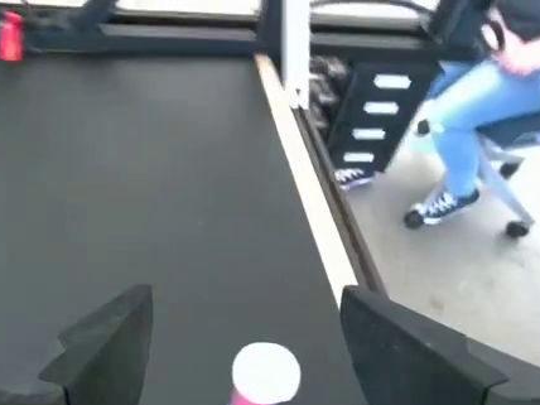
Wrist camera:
| the white cap_width | 1.2 in |
| the white cap camera range | 7.4 in |
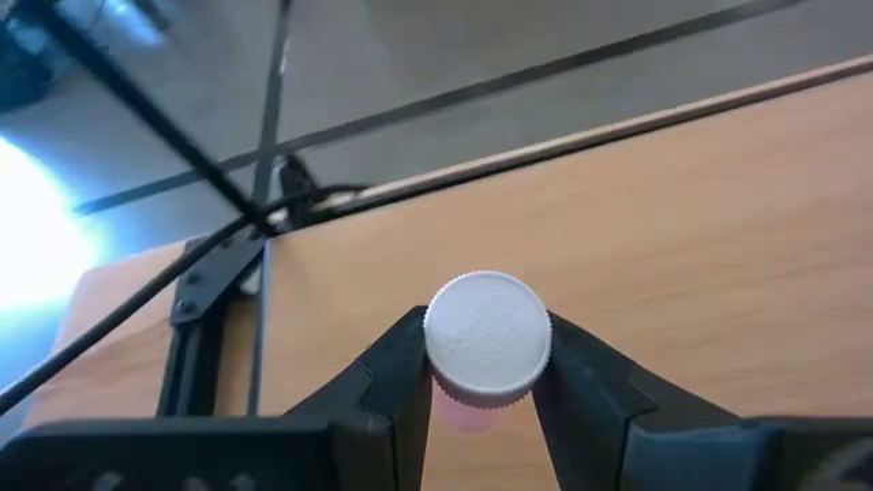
| the white cap camera range | 3.6 in |
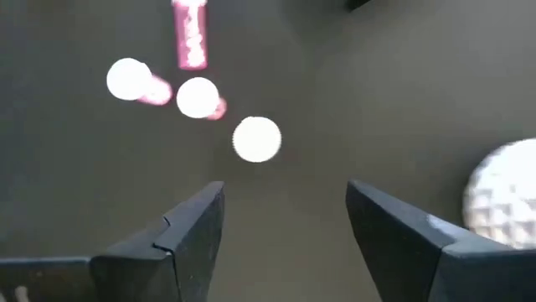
| the pale oval blob located at (x=257, y=133) camera range | 7.5 in |
